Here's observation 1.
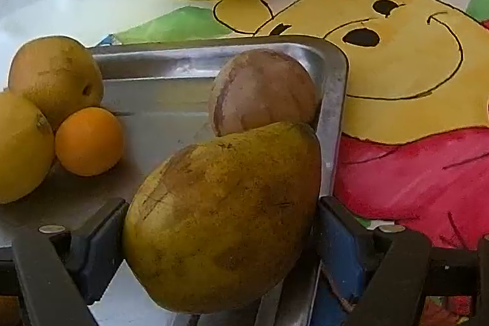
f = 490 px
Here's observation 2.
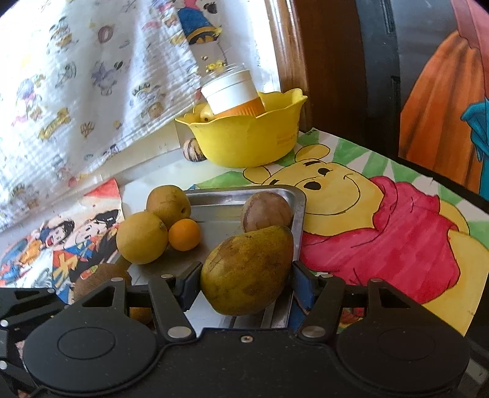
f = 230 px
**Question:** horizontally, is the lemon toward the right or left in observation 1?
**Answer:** left

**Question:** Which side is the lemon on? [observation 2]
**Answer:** left

